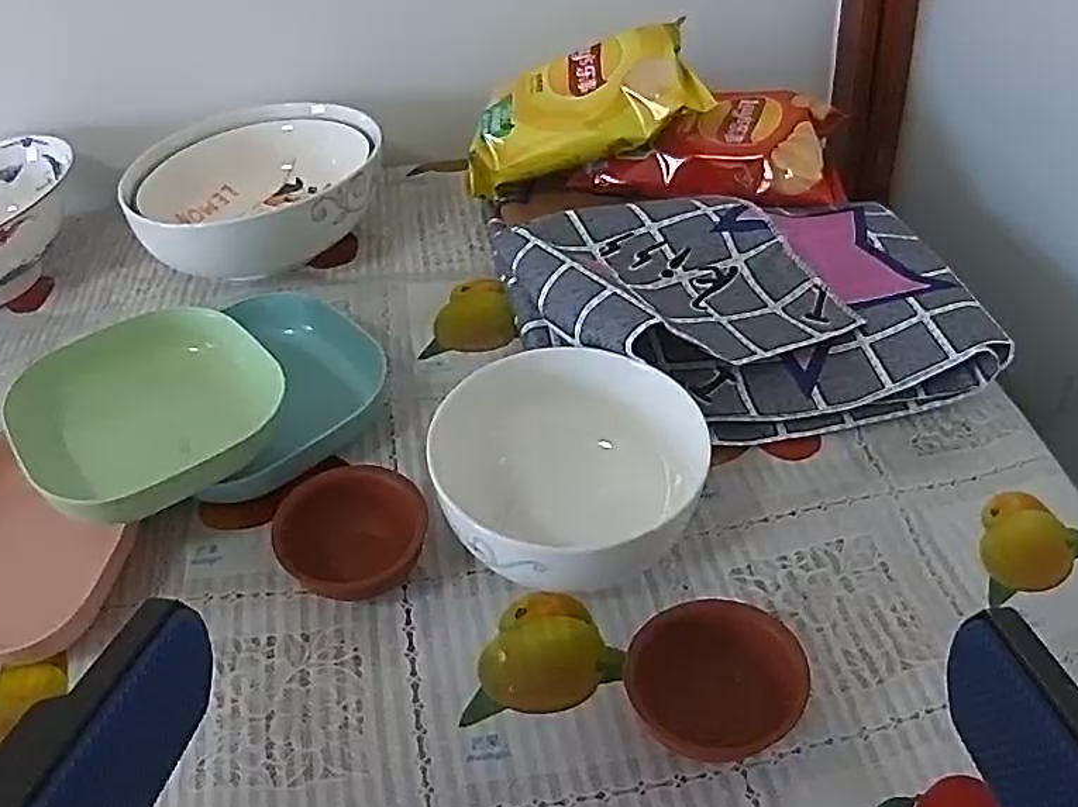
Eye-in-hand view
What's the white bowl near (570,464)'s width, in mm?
121 mm
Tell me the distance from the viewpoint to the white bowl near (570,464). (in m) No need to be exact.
0.41 m
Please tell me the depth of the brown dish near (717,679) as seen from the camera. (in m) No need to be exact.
0.32 m
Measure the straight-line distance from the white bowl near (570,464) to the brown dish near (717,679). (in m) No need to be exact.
0.13 m
